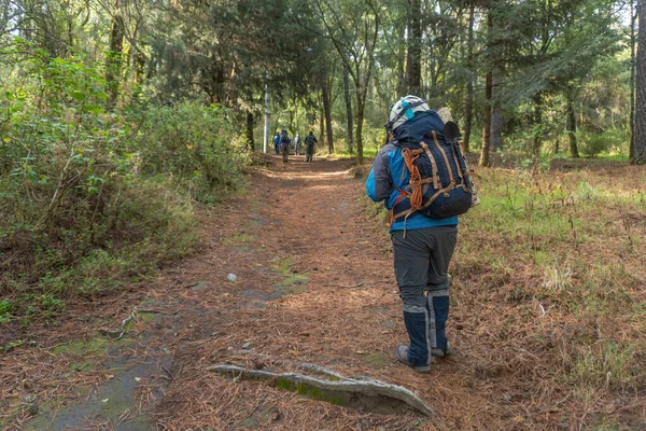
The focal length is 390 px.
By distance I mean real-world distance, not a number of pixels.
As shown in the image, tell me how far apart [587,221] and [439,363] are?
3.68 m

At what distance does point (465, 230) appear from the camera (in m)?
5.52

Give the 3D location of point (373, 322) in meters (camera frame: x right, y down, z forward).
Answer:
(0.48, 1.03, 3.70)

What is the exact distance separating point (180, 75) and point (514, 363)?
15919 millimetres

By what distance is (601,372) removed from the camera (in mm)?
2525

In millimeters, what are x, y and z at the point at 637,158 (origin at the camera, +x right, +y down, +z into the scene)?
(8317, -1493, 10188)

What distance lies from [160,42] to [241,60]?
3.31 m

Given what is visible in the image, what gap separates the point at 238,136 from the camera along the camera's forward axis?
494 inches

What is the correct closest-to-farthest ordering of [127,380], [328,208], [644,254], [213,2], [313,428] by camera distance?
[313,428]
[127,380]
[644,254]
[328,208]
[213,2]

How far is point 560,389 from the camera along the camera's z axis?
8.43ft

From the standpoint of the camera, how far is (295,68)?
17.8 m

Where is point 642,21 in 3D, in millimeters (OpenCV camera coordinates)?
(7843, -4774, 9477)

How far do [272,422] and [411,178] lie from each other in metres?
1.87

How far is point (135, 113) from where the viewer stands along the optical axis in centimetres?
656

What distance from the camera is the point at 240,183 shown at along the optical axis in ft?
35.6

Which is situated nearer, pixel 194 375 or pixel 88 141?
pixel 194 375

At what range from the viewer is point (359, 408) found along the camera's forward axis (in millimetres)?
2461

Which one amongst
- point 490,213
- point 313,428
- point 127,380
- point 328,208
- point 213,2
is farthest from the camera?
point 213,2

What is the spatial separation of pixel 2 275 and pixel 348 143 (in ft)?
79.1

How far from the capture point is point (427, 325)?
9.80ft

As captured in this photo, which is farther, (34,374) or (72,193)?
(72,193)

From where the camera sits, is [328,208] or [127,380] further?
[328,208]

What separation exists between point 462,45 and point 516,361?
11812 mm
